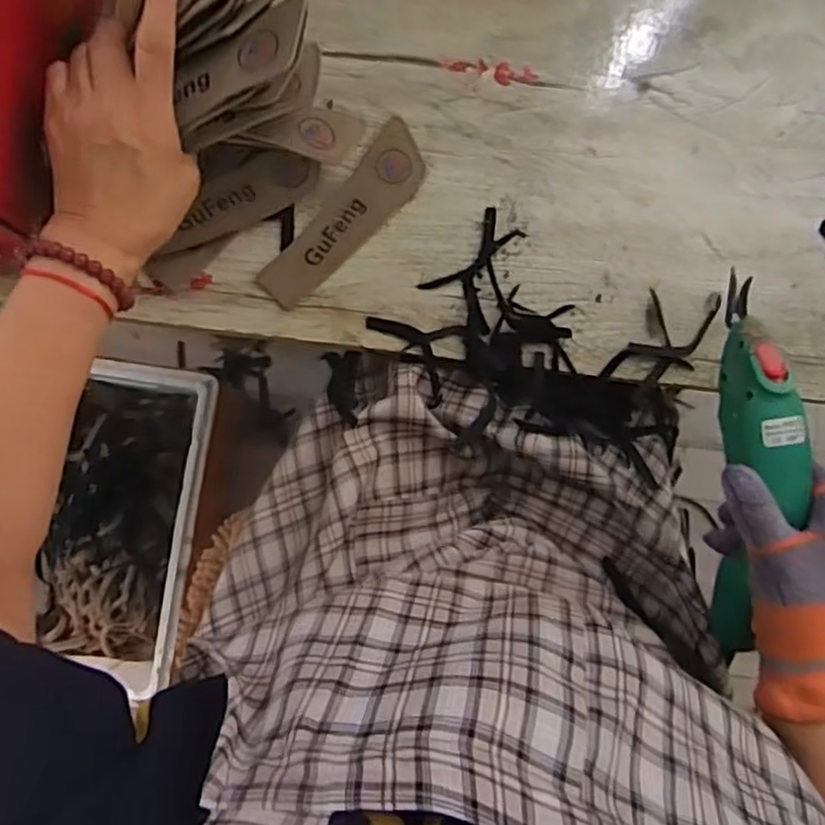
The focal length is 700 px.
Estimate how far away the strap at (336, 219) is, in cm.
49.8
